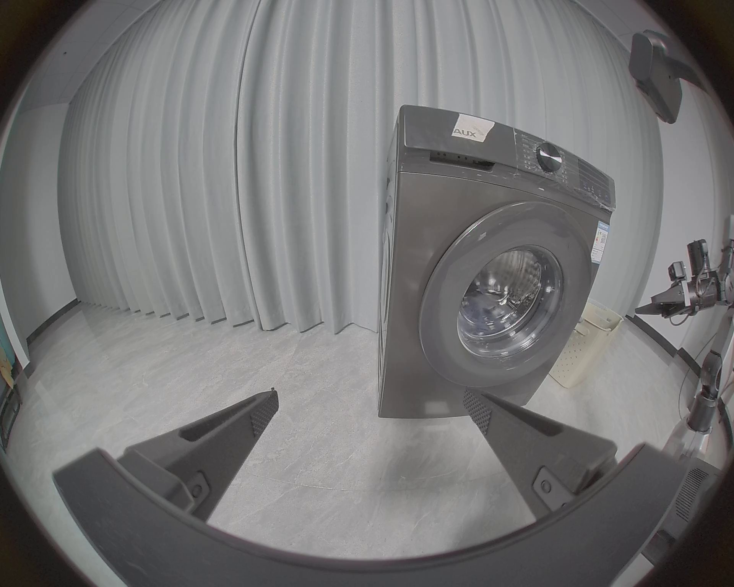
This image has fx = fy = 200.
Measured from the camera, point x=450, y=368 is 0.448 m away.
In camera coordinates, point x=484, y=377 has a depth of 0.497 m.
Point x=485, y=127 is at a depth of 0.253 m.
The distance from the camera to point x=412, y=290 comes out to 0.399 m.
Point x=236, y=201 has a depth from the camera of 0.740 m.
Between point x=319, y=316 and point x=428, y=397, the one lying at greater depth is point x=319, y=316.
